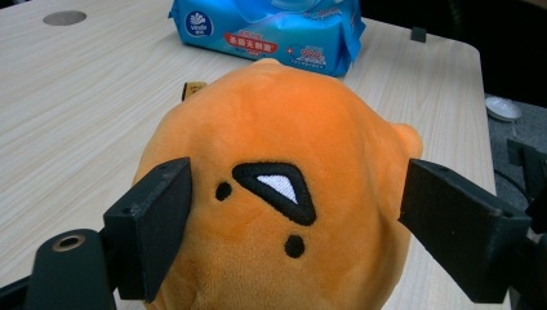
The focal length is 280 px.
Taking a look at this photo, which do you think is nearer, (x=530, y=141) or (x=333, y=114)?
(x=333, y=114)

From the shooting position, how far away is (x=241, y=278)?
0.254ft

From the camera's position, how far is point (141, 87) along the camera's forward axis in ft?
0.91

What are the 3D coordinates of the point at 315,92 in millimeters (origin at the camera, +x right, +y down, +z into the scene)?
(14, -21, 92)

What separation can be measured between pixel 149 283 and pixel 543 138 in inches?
70.76

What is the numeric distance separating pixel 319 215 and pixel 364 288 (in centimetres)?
2.6

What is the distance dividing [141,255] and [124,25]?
1.300 feet

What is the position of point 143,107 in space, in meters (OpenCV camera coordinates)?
(-0.119, -0.044, 0.257)

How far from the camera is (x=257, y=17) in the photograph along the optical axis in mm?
286

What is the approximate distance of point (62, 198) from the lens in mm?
188

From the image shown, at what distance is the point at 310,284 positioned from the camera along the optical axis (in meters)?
0.08

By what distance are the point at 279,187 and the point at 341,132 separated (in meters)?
0.03

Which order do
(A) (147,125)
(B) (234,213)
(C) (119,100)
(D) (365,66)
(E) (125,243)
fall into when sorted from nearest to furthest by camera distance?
1. (E) (125,243)
2. (B) (234,213)
3. (A) (147,125)
4. (C) (119,100)
5. (D) (365,66)

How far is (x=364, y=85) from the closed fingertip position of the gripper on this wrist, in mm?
230

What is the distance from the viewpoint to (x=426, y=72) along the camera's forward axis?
33.8cm

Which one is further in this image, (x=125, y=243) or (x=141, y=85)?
(x=141, y=85)

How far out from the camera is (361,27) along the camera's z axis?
34.9cm

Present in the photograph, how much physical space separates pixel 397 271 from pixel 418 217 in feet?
0.08

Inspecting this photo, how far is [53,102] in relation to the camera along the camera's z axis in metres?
0.25

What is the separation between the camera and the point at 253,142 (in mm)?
85

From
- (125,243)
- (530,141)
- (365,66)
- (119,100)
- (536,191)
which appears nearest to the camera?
(125,243)

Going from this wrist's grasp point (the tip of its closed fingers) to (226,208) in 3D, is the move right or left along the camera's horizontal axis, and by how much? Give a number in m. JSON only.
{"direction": "left", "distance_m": 0.023}

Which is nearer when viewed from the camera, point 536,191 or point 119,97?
point 119,97

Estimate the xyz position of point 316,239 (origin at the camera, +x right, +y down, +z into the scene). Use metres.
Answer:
(0.012, 0.024, 0.079)

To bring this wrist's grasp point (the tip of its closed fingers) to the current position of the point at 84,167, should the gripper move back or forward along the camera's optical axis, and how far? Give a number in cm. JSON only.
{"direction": "forward", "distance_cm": 9.4}

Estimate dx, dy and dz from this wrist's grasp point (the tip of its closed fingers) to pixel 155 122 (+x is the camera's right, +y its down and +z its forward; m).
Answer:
(-0.113, -0.037, 0.131)
